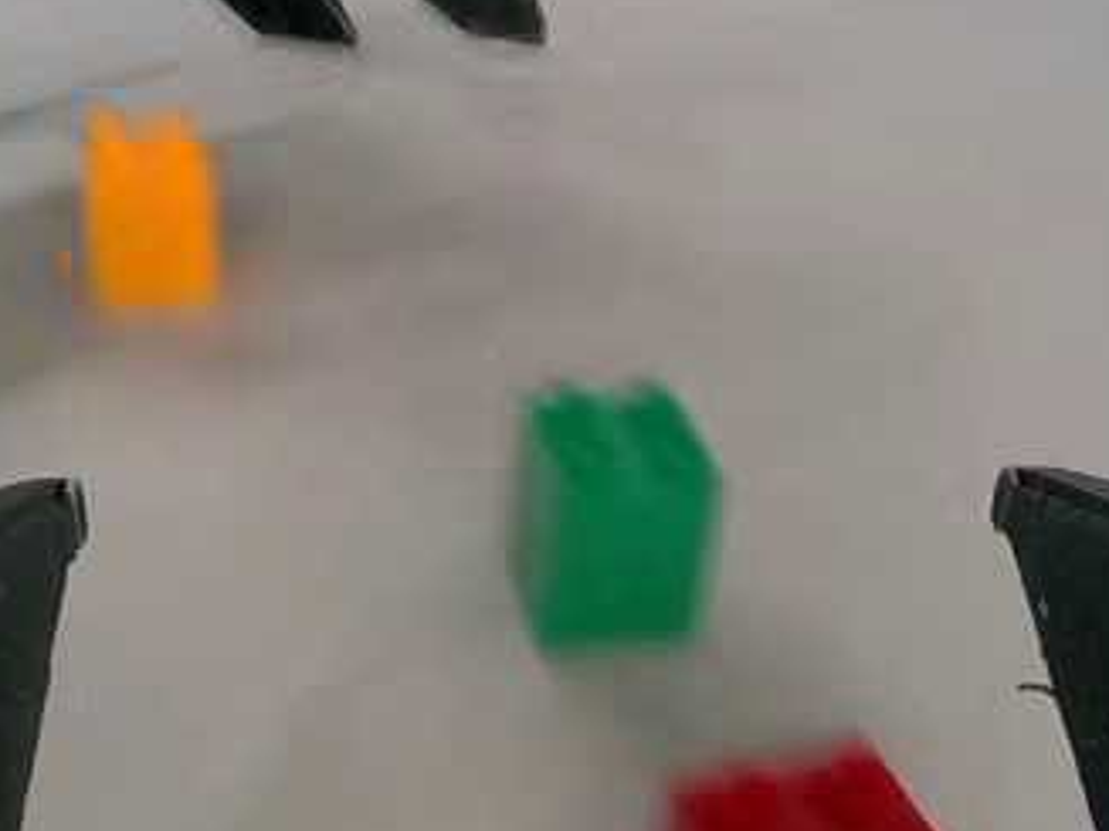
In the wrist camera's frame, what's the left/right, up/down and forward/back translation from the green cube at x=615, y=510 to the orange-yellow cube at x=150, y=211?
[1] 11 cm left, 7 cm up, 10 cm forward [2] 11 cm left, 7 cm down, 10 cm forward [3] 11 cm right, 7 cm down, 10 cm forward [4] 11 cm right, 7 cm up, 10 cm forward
[1]
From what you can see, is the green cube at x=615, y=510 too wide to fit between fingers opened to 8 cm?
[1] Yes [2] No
[2]
